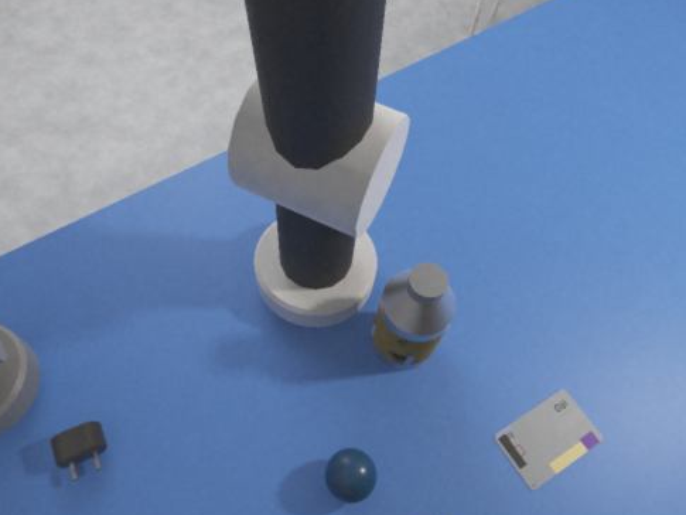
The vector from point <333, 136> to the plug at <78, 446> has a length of 0.325 m.
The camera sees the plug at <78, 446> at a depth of 0.424 m.
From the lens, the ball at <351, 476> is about 0.411 m away.
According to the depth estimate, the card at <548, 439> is 0.477 m from the camera.
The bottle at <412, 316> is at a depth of 0.420 m.
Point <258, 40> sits 0.270 m from the camera.
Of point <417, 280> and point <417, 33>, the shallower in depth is point <417, 280>.
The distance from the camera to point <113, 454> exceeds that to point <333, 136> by 0.127 m.
